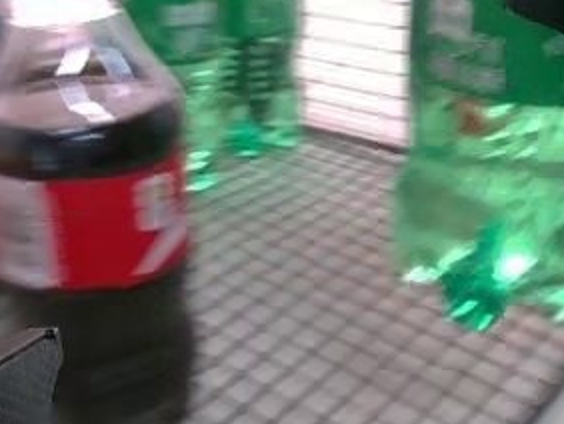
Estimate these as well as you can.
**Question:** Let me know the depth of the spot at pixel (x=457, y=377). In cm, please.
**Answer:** 28.4cm

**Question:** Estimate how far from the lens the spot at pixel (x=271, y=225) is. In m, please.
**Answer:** 0.381m

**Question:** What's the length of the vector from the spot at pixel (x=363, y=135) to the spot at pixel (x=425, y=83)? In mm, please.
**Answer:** 280mm

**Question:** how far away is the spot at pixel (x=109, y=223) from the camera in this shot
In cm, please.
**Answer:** 21.2cm

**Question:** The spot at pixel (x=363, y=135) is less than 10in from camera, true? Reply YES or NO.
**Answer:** NO

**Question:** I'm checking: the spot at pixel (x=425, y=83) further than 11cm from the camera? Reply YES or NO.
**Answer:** YES

